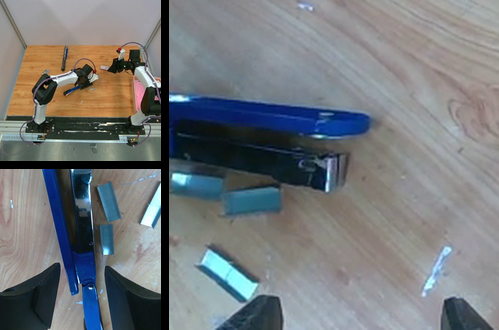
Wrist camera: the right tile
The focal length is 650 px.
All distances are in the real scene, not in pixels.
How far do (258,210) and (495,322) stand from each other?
0.134m

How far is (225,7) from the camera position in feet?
1.240

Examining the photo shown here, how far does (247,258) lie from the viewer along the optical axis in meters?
0.342

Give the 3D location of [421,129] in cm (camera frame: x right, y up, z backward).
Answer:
(4.2, 1.7, -31.2)

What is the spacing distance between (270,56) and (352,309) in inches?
5.63

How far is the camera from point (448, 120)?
1.007ft

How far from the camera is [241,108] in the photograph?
31.9 cm

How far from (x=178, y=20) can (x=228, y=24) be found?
0.036m

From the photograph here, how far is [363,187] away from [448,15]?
0.092m

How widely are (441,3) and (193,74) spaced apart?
0.147m

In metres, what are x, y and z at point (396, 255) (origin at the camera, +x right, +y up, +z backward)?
(0.030, -0.044, -0.306)

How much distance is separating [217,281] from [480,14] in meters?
0.188

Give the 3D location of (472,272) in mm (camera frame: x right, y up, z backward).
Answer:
(63, -49, -288)

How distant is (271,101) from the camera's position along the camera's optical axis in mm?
353

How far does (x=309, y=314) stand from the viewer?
321mm

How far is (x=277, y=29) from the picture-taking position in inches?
14.15

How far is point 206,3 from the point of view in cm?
38.4

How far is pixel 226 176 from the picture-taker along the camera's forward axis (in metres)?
0.358
